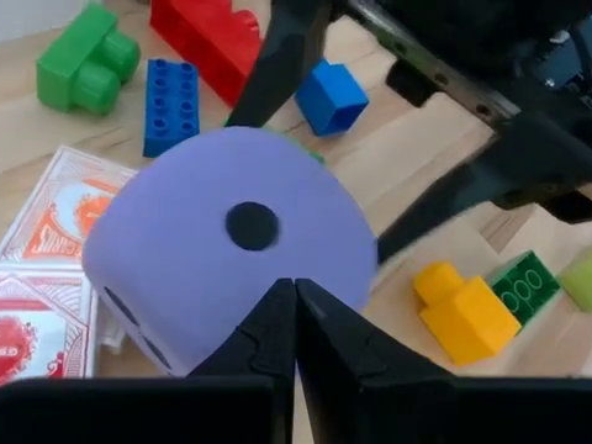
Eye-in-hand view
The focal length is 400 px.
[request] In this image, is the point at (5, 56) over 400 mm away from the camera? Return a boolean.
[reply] False
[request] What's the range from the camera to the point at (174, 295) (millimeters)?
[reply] 108
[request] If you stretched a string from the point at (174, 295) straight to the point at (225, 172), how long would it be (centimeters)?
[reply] 4.2
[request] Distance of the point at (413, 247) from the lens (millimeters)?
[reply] 285
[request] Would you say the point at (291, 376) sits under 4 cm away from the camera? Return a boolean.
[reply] False
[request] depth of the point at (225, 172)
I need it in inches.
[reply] 4.9
